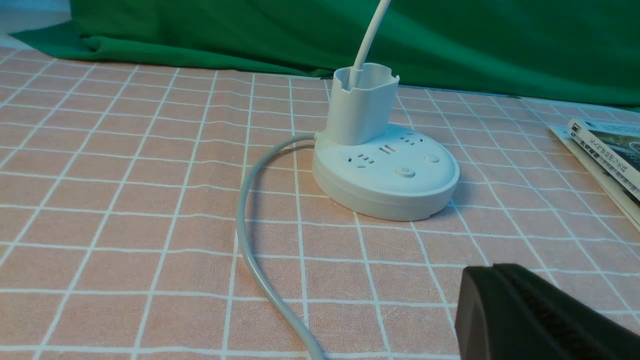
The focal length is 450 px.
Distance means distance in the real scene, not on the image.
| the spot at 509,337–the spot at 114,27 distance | 62.0 centimeters |
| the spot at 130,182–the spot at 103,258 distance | 8.9 centimeters |
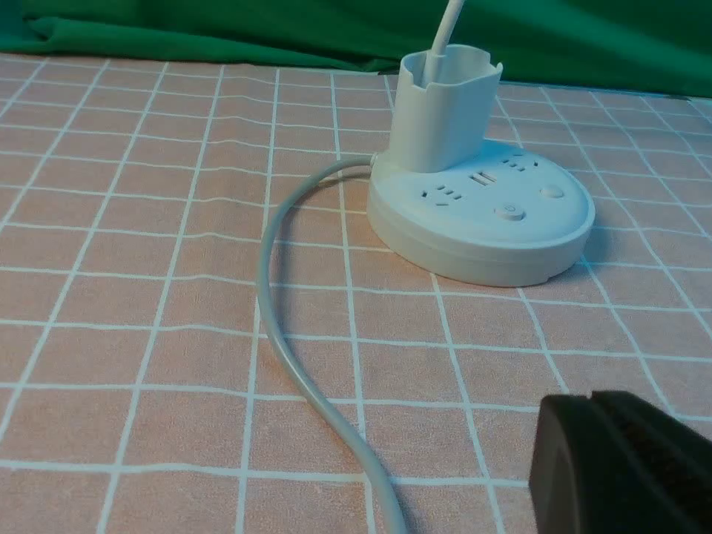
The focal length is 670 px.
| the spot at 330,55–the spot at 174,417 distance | 43.1 centimeters |
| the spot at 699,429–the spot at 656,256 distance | 13.8 centimeters |
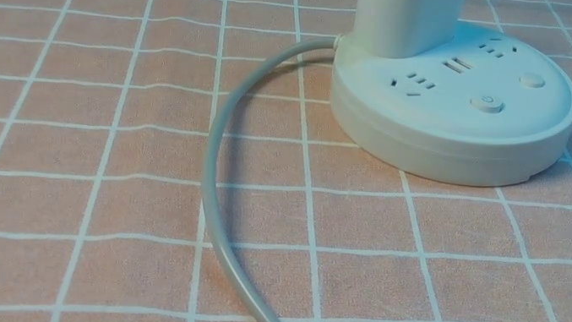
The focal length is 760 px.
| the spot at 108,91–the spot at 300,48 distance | 11.2 centimeters |
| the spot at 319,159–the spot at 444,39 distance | 10.7 centimeters |
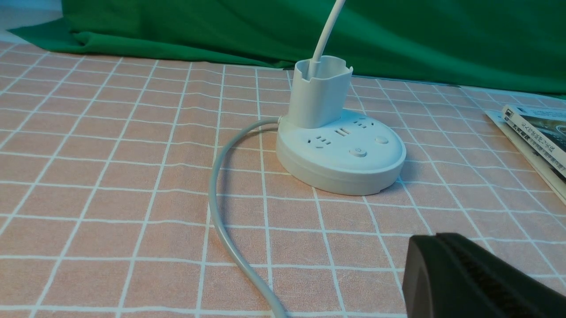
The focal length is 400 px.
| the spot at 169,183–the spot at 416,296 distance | 28.4 centimeters |
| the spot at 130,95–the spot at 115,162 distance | 14.3 centimeters |
